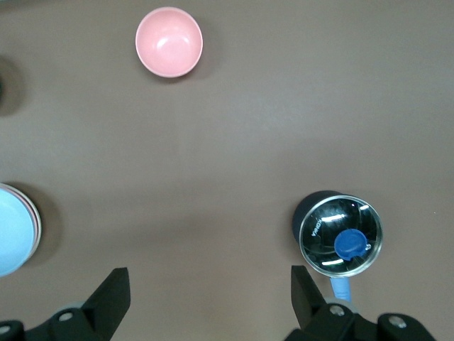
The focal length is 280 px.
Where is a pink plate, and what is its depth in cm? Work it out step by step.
Pixel: (169, 42)
Edge pixels: (135, 42), (202, 42)
Apparent span = 202 - 135 = 67 px
Real span ≈ 13.9 cm
Distance from the camera = focal length × real span / apparent span = 280 × 13.9 / 67 = 58.1 cm
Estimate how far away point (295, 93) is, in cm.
61.1
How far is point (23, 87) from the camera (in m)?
0.61
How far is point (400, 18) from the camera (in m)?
0.59
